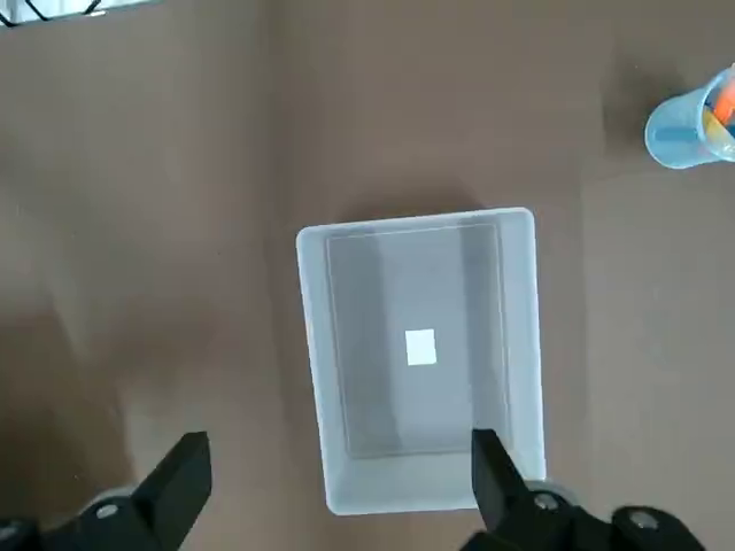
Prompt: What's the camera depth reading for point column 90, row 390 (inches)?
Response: about 23.6 inches

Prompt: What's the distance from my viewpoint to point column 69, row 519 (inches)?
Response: about 24.6 inches

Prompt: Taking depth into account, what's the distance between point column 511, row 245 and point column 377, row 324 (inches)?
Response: about 7.4 inches

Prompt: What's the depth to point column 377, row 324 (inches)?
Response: about 22.2 inches

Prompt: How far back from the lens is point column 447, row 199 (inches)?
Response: about 21.2 inches

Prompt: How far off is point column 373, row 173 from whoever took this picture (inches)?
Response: about 21.3 inches

